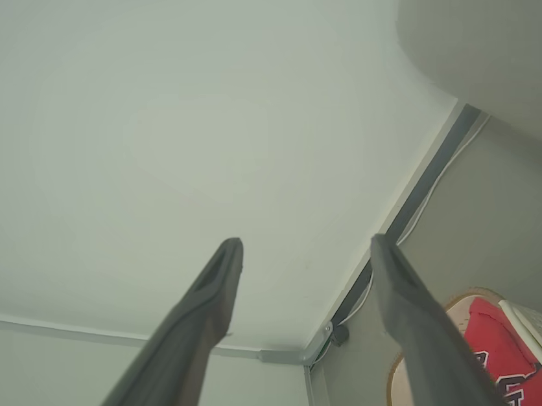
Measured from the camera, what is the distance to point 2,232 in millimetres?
811

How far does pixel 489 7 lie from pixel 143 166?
678mm

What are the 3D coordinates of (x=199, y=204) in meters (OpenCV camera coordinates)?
(-0.174, 0.003, 0.799)

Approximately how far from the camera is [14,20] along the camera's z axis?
1.918 ft

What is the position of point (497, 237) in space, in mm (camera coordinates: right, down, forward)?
(433, 65, 569)

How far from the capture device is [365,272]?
0.946 metres

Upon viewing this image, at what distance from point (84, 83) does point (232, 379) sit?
0.880 meters

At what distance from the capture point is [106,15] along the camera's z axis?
1.924 ft

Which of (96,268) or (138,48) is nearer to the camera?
(138,48)

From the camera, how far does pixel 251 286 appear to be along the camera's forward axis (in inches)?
37.74

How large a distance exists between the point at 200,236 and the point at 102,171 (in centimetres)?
26.6

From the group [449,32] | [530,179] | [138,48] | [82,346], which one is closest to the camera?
[449,32]

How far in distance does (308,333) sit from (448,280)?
59.4cm

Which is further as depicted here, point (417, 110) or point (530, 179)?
point (417, 110)

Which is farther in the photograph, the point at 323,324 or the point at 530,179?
the point at 323,324

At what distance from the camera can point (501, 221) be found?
571mm

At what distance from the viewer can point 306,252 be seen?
2.965 ft

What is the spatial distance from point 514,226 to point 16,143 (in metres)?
0.990

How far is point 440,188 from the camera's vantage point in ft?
2.518

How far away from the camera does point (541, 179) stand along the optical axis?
1.686ft

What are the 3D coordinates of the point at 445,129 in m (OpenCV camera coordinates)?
(0.408, -0.174, 0.724)

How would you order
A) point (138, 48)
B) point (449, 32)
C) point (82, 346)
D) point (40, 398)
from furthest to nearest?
point (82, 346) → point (40, 398) → point (138, 48) → point (449, 32)

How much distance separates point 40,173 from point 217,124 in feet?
1.313
